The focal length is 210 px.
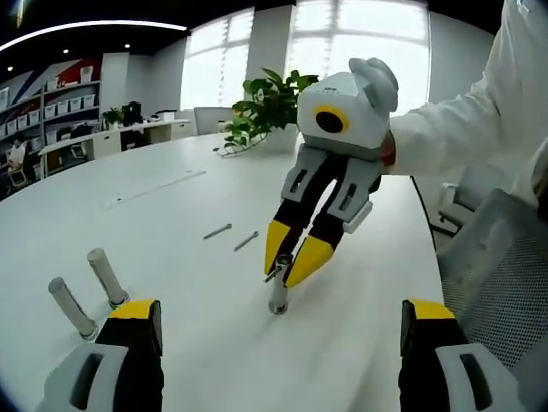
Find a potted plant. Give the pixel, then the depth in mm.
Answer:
(264, 118), 787 mm

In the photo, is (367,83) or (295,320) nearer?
(367,83)

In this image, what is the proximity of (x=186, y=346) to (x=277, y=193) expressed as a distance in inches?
14.31

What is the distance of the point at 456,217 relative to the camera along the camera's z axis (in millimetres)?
1177

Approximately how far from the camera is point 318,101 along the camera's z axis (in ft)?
0.46

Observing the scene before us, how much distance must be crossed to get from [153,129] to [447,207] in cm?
404.1

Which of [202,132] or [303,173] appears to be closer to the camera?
[303,173]

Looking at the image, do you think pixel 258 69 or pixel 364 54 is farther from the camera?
pixel 258 69

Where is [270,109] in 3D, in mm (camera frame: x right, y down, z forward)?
(-15, -382, 775)

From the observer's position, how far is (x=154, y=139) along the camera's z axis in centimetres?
301.2

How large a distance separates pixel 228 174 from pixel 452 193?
2.06 meters

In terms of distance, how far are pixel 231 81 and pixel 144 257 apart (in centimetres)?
343.8

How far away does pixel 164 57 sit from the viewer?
3.58 m

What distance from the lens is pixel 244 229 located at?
1.048ft

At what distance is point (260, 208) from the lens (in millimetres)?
389

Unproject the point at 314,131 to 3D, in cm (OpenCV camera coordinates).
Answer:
(3.4, -6.2, 16.7)

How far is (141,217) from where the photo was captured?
319mm

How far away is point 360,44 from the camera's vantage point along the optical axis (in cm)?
180.6
